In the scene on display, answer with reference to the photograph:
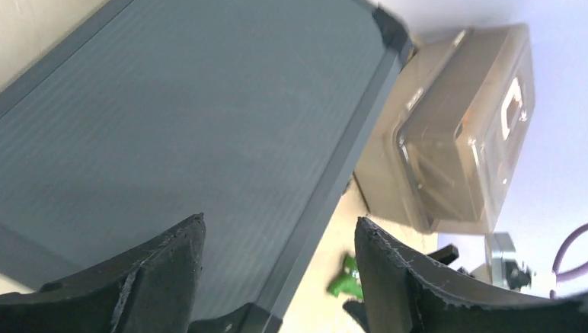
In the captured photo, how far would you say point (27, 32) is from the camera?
0.264m

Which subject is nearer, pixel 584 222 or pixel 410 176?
pixel 410 176

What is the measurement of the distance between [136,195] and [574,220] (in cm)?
85.6

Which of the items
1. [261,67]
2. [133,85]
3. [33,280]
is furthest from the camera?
[261,67]

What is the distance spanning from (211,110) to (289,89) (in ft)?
0.207

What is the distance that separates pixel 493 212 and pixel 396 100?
9.12 inches

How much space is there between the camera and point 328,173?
0.791 feet

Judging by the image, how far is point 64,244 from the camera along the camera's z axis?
0.186 m

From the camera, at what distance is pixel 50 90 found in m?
0.210

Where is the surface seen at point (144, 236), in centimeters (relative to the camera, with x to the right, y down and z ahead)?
(-9.1, 4.3, 19.9)

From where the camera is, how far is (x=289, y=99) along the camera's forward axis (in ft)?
0.831

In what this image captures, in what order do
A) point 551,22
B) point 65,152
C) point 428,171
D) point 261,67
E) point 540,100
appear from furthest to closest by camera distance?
1. point 540,100
2. point 551,22
3. point 428,171
4. point 261,67
5. point 65,152

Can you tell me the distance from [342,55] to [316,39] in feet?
0.084

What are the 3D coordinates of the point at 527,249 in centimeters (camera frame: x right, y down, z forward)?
(54.2, 19.3, 74.5)

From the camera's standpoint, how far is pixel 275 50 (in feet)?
0.864

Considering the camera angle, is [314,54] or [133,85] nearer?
[133,85]

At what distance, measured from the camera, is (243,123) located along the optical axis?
0.238 m

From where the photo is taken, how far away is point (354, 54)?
0.923ft

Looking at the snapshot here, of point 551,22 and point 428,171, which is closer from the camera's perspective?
point 428,171

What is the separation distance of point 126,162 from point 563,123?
2.822 feet

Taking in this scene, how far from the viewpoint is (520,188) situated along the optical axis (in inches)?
29.85

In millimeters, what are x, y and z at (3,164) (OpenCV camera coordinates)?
(-169, -1, 190)
